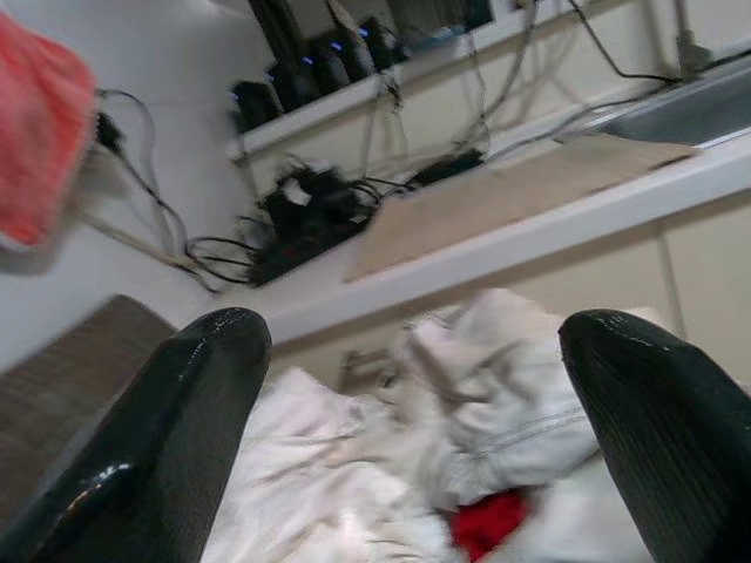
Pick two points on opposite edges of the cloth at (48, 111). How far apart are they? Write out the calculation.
Real size: about 19.1 cm
Edges: (48, 40), (48, 236)
Size in the image = 236 - 40 = 196 px
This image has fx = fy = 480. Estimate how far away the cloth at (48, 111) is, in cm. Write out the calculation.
Distance = focal length * real size / size in the image = 480 * 19.1 / 196 = 46.8 cm
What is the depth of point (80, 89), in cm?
47.2
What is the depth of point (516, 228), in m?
0.51
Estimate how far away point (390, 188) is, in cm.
92.7
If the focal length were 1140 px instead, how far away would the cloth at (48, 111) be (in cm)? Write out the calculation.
Distance = focal length * real size / size in the image = 1140 * 19.1 / 196 = 111.1 cm
